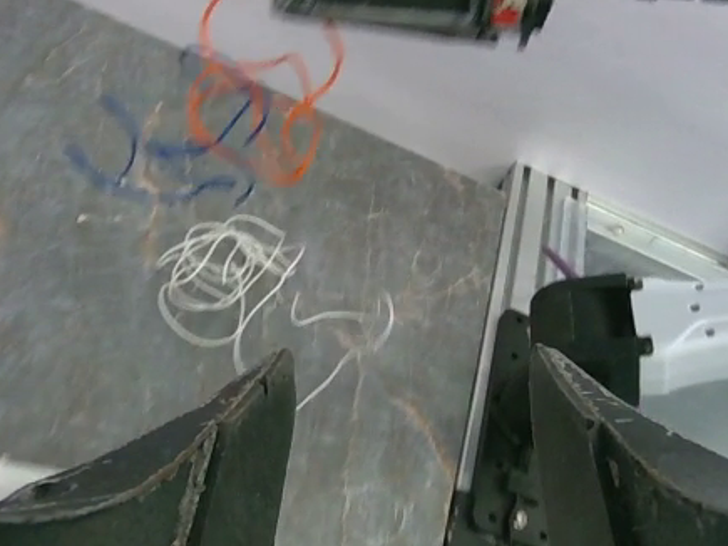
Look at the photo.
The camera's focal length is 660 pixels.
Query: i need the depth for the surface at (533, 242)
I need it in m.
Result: 0.64
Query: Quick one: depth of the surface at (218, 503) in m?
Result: 0.09
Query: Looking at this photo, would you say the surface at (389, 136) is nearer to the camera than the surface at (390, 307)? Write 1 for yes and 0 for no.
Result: 0
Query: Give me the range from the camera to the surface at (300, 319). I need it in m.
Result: 0.51
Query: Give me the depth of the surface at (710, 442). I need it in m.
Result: 0.55
